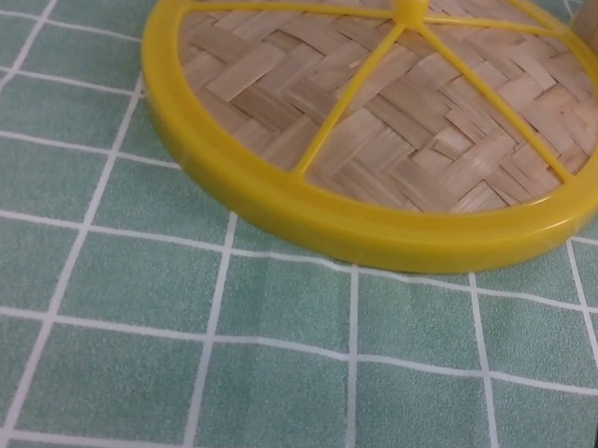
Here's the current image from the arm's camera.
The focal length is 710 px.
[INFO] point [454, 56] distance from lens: 11.5 in
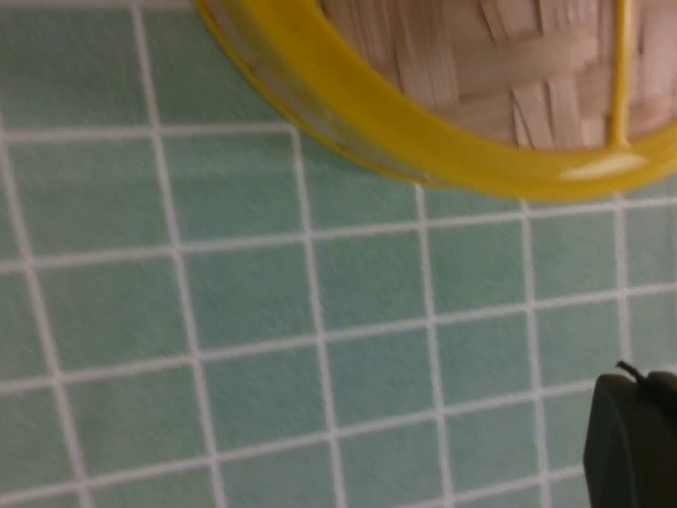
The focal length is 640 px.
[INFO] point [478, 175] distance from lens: 7.1 in
